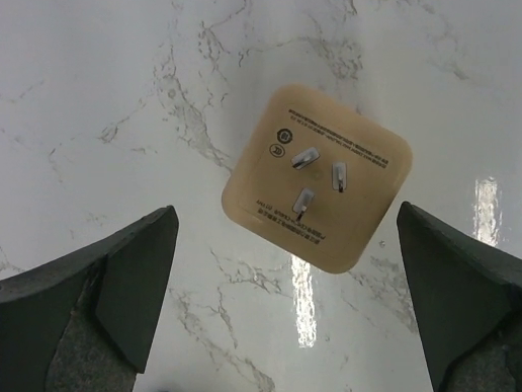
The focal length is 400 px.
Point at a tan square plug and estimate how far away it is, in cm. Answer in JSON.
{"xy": [318, 178], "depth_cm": 14.2}
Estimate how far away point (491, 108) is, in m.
0.185
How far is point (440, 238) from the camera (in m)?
0.108
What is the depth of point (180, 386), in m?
0.236
